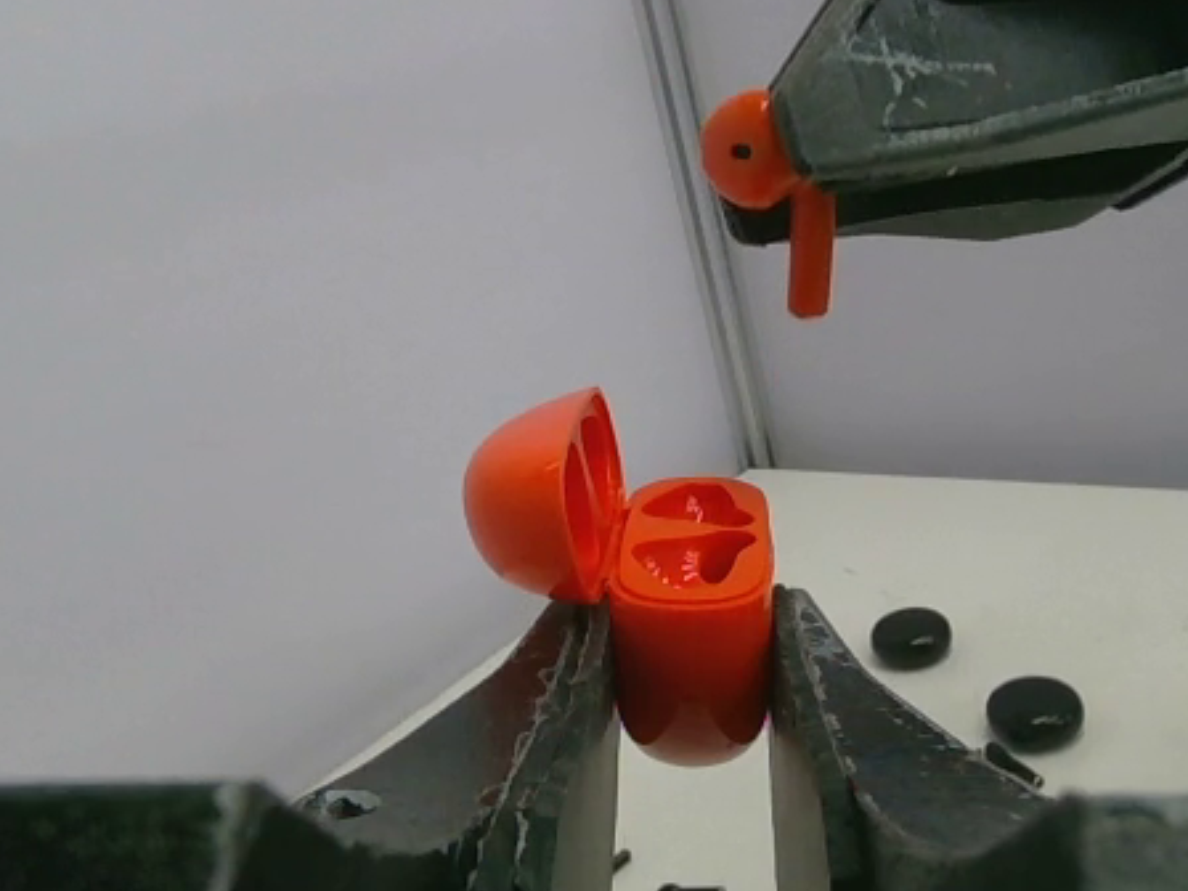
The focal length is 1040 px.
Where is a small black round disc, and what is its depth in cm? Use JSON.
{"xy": [1032, 714], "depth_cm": 53.2}
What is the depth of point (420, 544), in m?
0.748
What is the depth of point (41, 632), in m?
0.558
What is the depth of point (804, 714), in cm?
9.7
